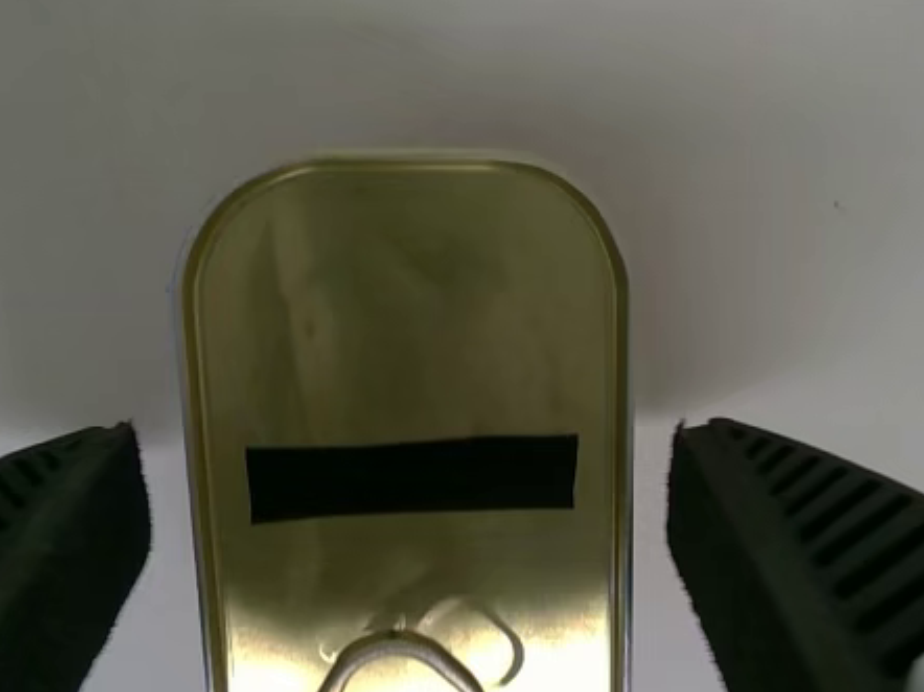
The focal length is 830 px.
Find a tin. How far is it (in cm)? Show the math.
Pixel: (404, 310)
Edge pixels: (194, 529), (629, 521)
Span in pixels = √((629 − 194)² + (529 − 521)²) = 435 px
Physical span ≈ 5.8 cm
Distance from the camera = focal length × physical span ÷ span in pixels = 830 × 5.8 ÷ 435 = 11.1 cm
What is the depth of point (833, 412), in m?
0.159
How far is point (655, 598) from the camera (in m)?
0.162
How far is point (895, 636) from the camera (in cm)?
7.2
